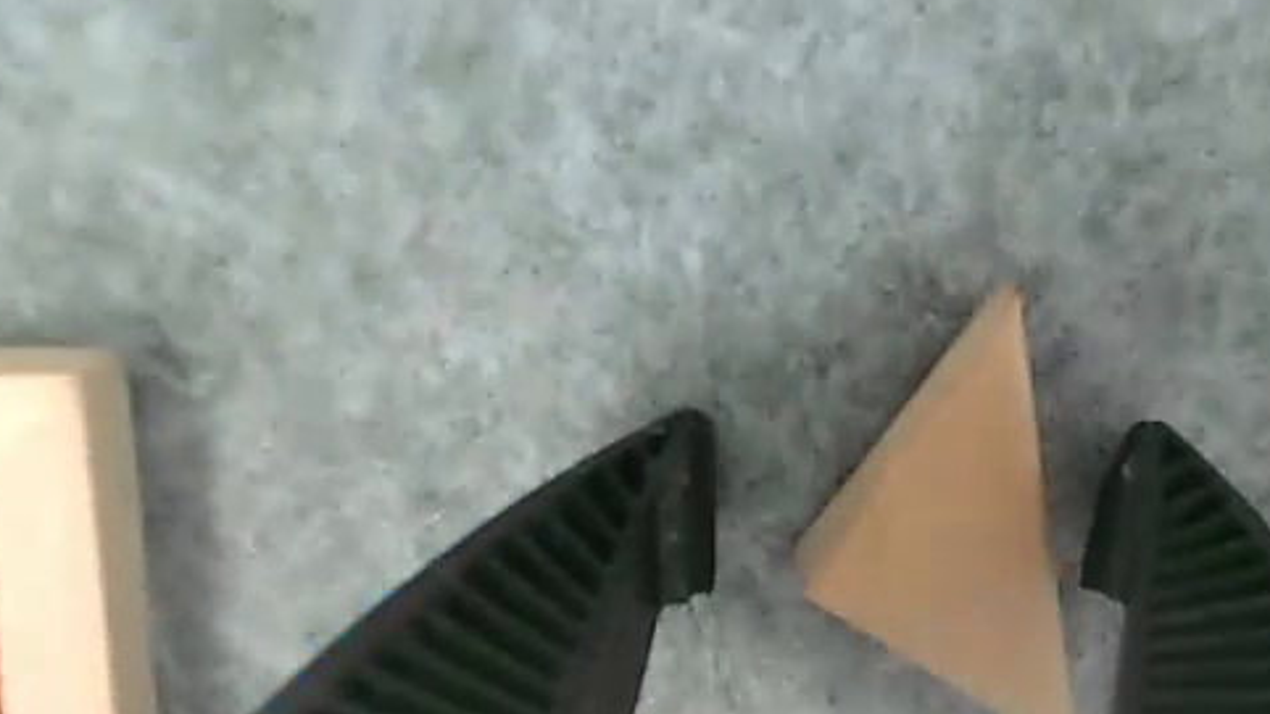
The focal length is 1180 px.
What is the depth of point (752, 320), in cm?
11.3
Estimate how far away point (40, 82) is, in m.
0.103
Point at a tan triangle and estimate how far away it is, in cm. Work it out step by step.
Pixel: (952, 530)
Endpoints: (797, 550), (1048, 519)
Size in the image = √((1048 − 797)² + (550 − 519)²) = 253 px
Physical size ≈ 2.5 cm
Distance from the camera = focal length × physical size ÷ size in the image = 1180 × 2.5 ÷ 253 = 11.7 cm
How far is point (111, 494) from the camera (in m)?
0.105
